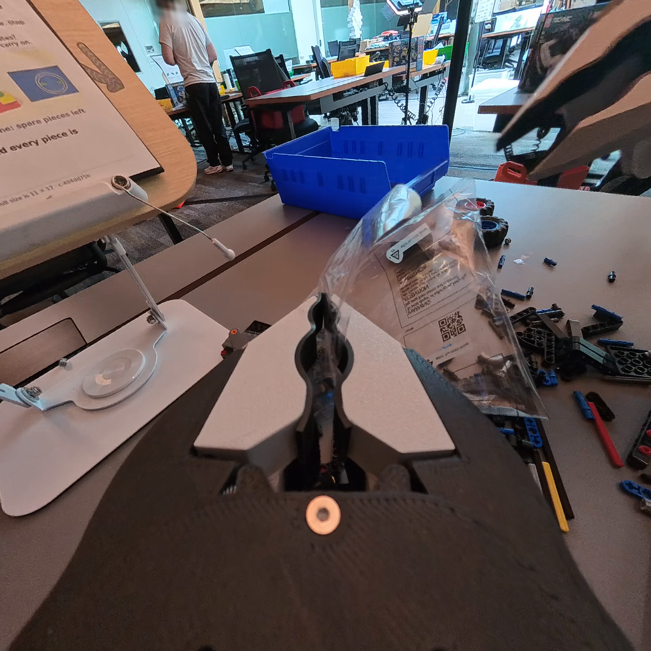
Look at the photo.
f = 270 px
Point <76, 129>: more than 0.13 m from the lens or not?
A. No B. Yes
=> B.
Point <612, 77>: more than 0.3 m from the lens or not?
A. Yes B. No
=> B.
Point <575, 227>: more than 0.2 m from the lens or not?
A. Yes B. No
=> A.
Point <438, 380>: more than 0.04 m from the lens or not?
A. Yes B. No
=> A.
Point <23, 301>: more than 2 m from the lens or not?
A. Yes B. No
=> B.
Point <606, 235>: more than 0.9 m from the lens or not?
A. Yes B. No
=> B.
